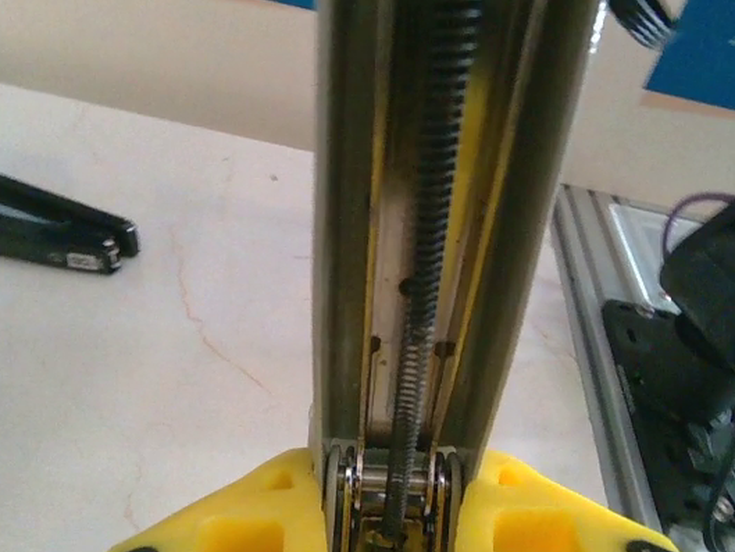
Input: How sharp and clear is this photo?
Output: It is somewhat soft and grainy, though the main shapes are still easy to make out.
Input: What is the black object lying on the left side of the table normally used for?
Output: Fastening sheets of paper together
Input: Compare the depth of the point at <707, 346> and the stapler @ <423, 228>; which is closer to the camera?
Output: the stapler @ <423, 228>
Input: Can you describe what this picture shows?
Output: A long metal channel with a coiled spring inside stands upright between two yellow gripper fingers above a pale veined tabletop, with a black stapler on the left and a metal rail and dark equipment on the right.
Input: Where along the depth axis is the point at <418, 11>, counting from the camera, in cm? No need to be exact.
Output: 5 centimetres
